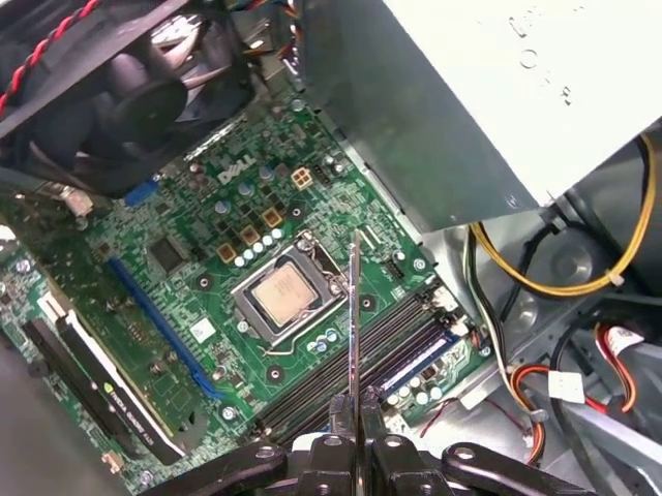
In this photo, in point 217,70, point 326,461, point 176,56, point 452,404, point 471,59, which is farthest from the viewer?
point 452,404

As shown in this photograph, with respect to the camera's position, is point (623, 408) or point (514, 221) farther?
point (514, 221)

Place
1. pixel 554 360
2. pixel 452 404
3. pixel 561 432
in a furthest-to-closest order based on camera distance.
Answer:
1. pixel 452 404
2. pixel 561 432
3. pixel 554 360

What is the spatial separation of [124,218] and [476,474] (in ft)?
0.822

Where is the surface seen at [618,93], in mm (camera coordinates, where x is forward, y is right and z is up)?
(132, 94, 52)

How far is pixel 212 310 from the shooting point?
26.6cm

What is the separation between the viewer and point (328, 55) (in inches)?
8.09

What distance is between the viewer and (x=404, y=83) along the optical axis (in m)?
0.155

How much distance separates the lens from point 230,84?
0.198m

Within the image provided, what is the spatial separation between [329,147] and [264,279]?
97 millimetres

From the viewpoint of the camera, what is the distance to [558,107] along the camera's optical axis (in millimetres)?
131

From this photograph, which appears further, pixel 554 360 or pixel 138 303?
pixel 138 303

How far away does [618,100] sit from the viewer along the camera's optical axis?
0.432ft

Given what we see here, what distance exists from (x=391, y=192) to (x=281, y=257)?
85 mm

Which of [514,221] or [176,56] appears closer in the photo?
[176,56]

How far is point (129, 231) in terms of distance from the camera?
0.264 meters

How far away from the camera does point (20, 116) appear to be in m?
0.122

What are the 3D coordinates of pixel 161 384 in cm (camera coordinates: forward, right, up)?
(21.3, -8.8, -6.9)

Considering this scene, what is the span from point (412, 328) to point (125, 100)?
20.2 centimetres

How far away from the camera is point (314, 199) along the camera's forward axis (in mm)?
270

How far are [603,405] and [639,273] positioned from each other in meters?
0.111

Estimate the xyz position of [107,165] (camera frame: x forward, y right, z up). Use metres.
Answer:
(0.189, -0.104, 0.041)

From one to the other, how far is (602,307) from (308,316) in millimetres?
187
